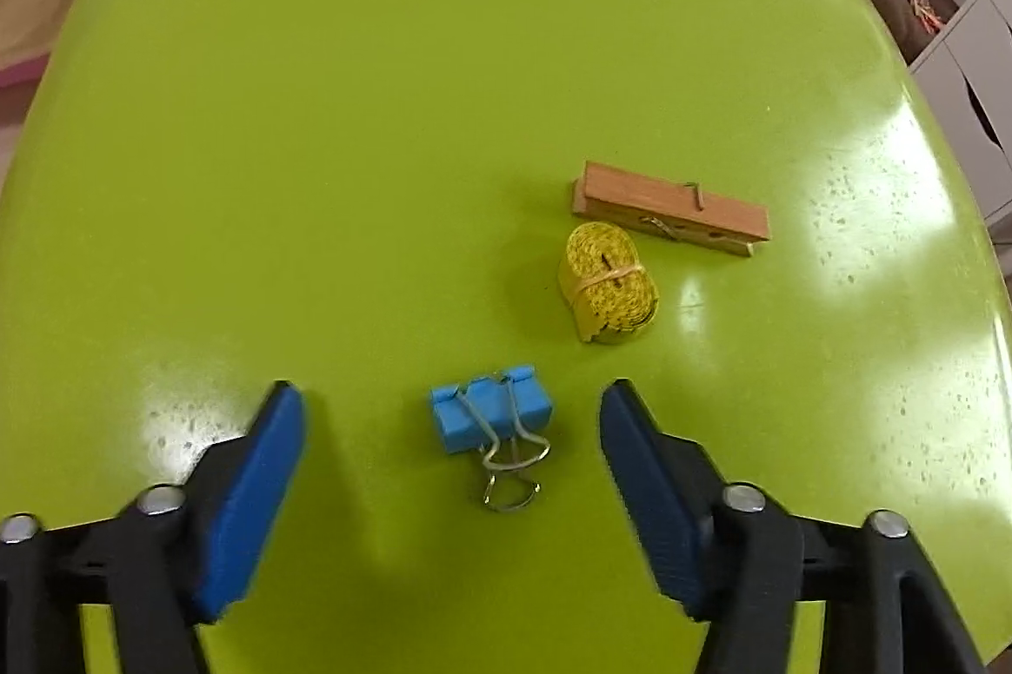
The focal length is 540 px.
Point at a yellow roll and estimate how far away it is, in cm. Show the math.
Position in the image: (609, 288)
Edge pixels: (582, 224), (627, 337)
Span in pixels = √((627 - 582)² + (337 - 224)²) = 122 px
Real span ≈ 3.1 cm
Depth = focal length · real span / span in pixels = 540 · 3.1 / 122 = 13.7 cm
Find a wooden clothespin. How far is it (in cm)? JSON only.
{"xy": [656, 207], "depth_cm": 13.7}
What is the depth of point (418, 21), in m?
0.173
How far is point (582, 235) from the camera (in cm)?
13.2
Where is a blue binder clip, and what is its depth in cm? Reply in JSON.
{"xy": [482, 414], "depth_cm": 11.7}
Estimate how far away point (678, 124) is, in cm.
16.5
